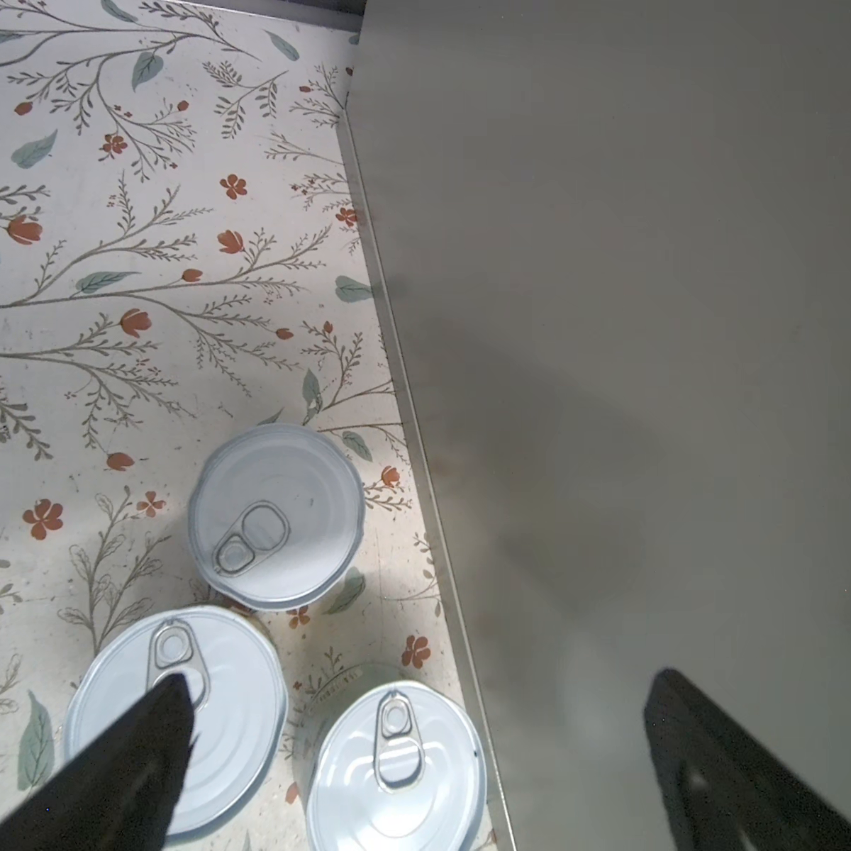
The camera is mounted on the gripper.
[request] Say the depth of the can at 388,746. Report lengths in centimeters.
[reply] 19.5 centimeters
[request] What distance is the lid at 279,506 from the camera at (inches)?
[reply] 8.2 inches
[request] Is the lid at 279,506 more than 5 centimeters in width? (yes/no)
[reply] yes
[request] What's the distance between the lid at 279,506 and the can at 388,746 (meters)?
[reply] 0.103 meters
